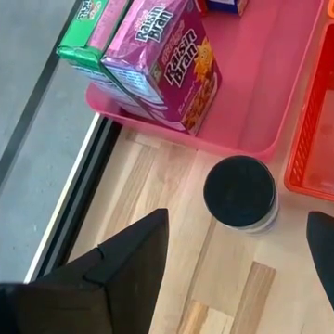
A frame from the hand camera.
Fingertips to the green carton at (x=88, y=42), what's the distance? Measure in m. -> 0.186m
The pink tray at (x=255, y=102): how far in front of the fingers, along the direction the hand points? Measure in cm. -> 22.3cm
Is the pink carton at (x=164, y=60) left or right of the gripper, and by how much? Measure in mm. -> left 45mm
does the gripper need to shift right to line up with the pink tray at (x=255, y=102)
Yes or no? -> yes
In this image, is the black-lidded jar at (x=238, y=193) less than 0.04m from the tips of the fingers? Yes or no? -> no
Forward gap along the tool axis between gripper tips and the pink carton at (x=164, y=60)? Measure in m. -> 0.136m
